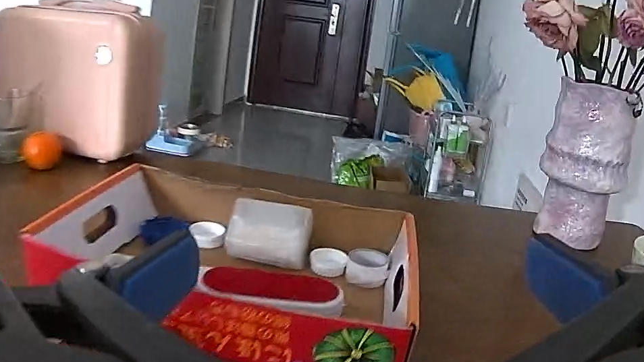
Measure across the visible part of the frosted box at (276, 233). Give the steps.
Physical size: about 8.9 cm
Endpoints: (227, 224), (310, 240)
Size in pixels = sqrt((310 - 227)^2 + (240 - 224)^2) = 85 px
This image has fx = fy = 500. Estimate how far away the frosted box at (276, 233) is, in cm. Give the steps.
Depth = focal length * physical size / size in pixels = 500 * 8.9 / 85 = 52.4 cm
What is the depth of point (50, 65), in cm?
66.9
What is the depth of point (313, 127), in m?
4.558
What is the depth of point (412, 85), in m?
2.904
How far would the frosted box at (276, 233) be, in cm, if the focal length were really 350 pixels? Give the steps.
Depth = focal length * physical size / size in pixels = 350 * 8.9 / 85 = 36.6 cm
